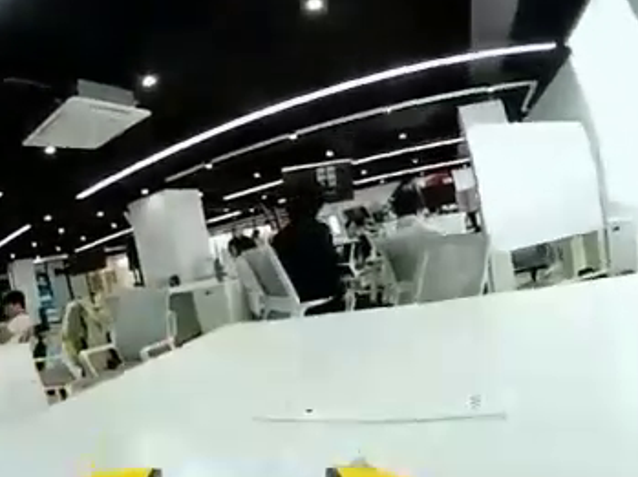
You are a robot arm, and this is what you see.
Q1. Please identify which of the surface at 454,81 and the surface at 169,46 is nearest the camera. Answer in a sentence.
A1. In the depth comparison of the surface at 454,81 and the surface at 169,46, the closer one is the surface at 169,46.

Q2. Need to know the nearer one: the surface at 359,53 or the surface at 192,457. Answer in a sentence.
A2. Of the two, the surface at 359,53 and the surface at 192,457, the one nearest the camera is the surface at 192,457.

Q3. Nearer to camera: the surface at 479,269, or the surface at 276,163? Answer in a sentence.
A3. Comparing the surface at 479,269 and the surface at 276,163, the smaller distance from the camera belongs to the surface at 479,269.

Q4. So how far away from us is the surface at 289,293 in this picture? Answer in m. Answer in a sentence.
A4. The surface at 289,293 lies at roughly 1.96 m from the camera.

